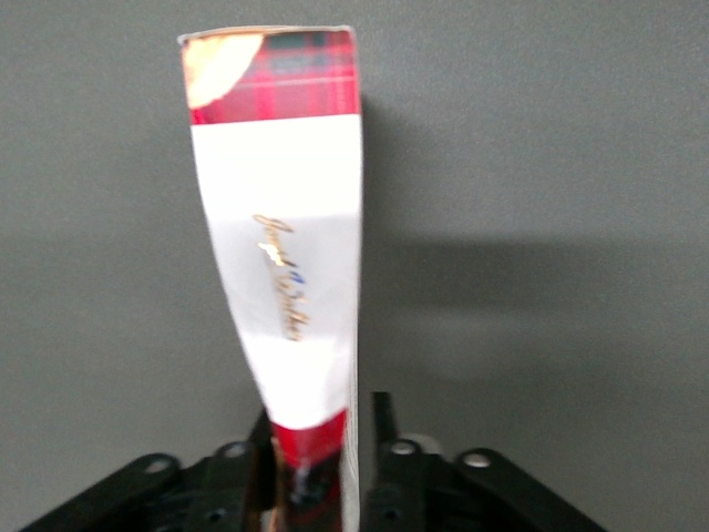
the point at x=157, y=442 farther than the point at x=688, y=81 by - 0.057 metres
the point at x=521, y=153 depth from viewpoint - 0.174 metres
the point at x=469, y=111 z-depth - 0.172 metres
